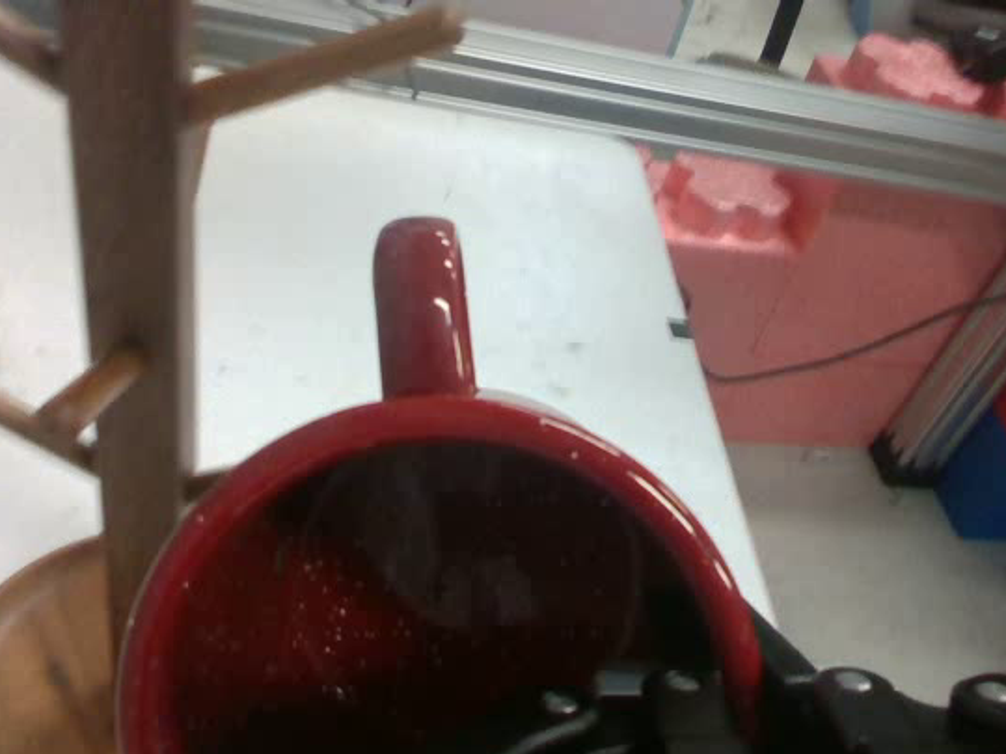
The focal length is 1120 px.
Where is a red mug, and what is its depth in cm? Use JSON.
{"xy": [438, 550], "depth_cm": 19.9}
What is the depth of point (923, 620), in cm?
134.5
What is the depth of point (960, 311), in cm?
130.8
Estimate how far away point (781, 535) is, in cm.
138.7
